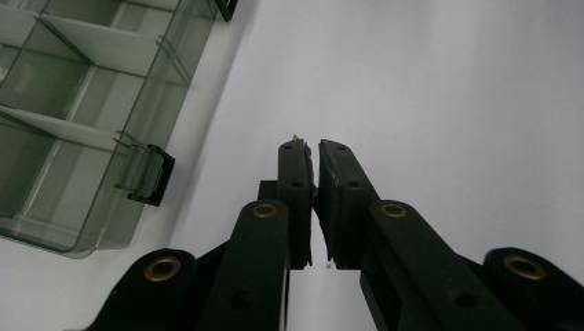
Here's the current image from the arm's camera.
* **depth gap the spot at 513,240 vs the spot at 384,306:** 85 mm.
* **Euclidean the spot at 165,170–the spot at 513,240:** 182 mm.
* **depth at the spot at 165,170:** 155 mm.
